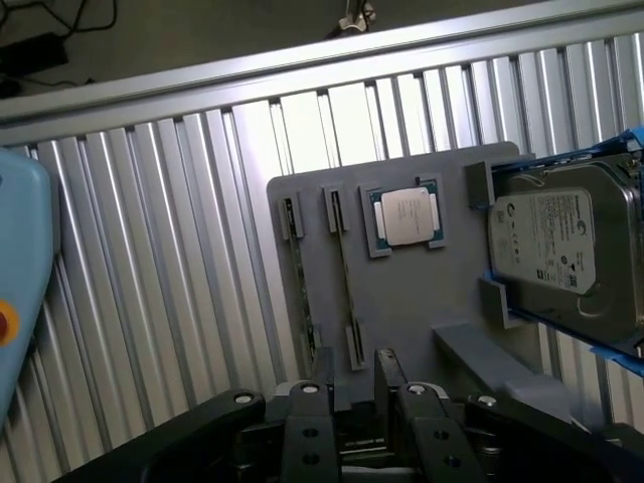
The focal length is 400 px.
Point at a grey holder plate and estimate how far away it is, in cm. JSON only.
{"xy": [403, 303], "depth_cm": 32.9}
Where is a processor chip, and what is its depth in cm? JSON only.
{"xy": [405, 215], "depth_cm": 31.0}
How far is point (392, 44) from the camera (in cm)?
32.3
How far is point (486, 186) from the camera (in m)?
0.288
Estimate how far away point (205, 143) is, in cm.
33.0
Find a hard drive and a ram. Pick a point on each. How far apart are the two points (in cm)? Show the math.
Hard drive: pixel (558, 253), depth ≈ 23.4 cm
Ram: pixel (300, 283), depth ≈ 32.8 cm
Gap in the image plane ≈ 16.1 cm
Depth gap = 32.8 − 23.4 = 9.4 cm
Total distance = √(gap in the image plane² + depth gap²) = √(16.1² + 9.4²) = 18.6 cm
